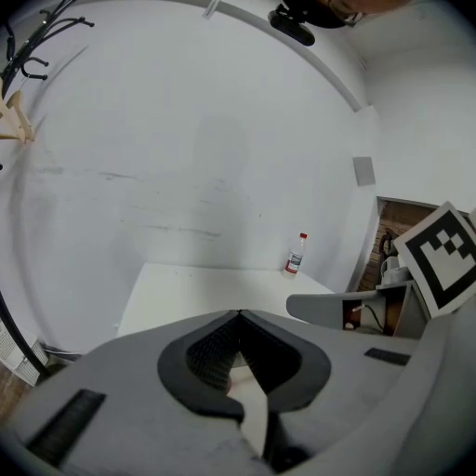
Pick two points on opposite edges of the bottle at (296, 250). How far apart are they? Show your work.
Actual size ≈ 19.0 cm
Edges: (291, 272), (301, 233)
Apparent size = √((301 − 291)² + (272 − 233)²) = 40 px
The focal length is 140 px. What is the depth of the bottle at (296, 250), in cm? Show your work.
Distance from the camera = focal length × actual size ÷ apparent size = 140 × 19.0 ÷ 40 = 66.5 cm
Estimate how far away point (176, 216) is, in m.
0.480
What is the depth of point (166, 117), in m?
0.376
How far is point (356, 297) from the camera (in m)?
0.086
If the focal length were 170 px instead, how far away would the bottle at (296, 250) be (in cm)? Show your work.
Distance from the camera = focal length × actual size ÷ apparent size = 170 × 19.0 ÷ 40 = 80.8 cm
